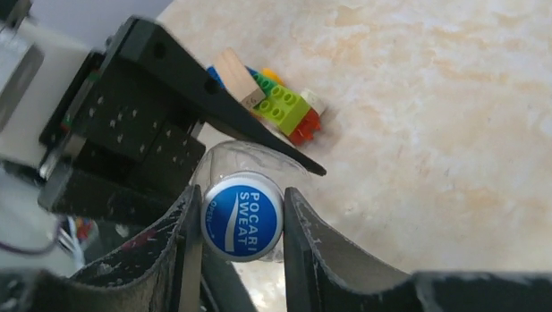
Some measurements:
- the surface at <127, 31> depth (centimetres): 16.6
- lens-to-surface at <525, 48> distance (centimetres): 29.6
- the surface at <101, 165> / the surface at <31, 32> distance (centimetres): 6.9
